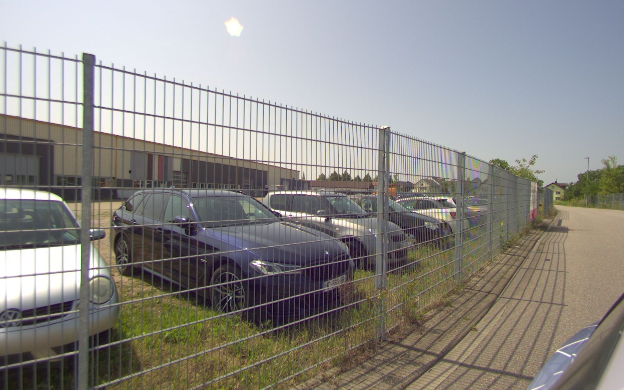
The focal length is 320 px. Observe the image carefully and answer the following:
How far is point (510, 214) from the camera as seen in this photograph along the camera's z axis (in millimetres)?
8907

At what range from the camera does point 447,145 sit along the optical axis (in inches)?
176

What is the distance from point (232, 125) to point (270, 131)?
29 cm

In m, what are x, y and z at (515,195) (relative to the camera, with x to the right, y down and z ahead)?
(6.52, 0.11, 10.10)

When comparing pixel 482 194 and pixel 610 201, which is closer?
pixel 482 194

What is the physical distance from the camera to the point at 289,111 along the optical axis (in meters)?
2.45

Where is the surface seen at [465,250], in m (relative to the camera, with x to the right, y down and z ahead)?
(4.00, 1.43, 8.18)

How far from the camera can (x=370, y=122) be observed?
121 inches

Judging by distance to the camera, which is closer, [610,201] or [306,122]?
[306,122]

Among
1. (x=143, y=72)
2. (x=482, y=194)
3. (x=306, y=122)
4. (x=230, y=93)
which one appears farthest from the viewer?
(x=482, y=194)

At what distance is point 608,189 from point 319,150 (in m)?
59.5

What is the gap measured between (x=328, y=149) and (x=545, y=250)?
8.63 meters

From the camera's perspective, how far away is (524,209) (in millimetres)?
11731

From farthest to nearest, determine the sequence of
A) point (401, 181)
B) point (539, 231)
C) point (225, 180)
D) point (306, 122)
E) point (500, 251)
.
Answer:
point (225, 180) → point (539, 231) → point (500, 251) → point (401, 181) → point (306, 122)

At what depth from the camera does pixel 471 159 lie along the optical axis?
5491 millimetres

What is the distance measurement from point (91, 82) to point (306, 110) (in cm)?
143

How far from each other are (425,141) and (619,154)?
59.8 meters

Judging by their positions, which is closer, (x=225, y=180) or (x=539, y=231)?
(x=539, y=231)

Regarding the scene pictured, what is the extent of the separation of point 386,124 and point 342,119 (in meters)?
0.59

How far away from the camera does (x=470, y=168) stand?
17.6ft

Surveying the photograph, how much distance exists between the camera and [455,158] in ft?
15.5

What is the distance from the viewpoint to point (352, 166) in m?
2.91

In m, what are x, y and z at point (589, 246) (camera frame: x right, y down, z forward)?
(8.05, 1.52, 9.23)
